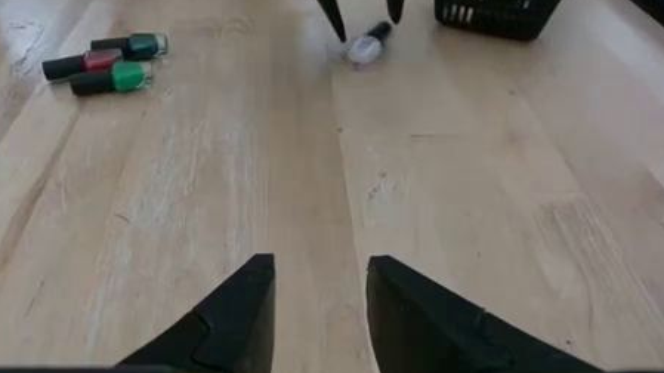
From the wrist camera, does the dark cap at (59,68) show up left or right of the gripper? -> left
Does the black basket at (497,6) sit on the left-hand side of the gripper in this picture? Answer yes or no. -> no
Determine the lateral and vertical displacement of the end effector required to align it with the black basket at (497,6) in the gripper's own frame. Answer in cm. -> right: 17.3; up: 5.9
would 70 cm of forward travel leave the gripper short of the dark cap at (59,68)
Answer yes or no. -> no
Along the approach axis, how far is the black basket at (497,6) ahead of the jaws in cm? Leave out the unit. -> 32.4
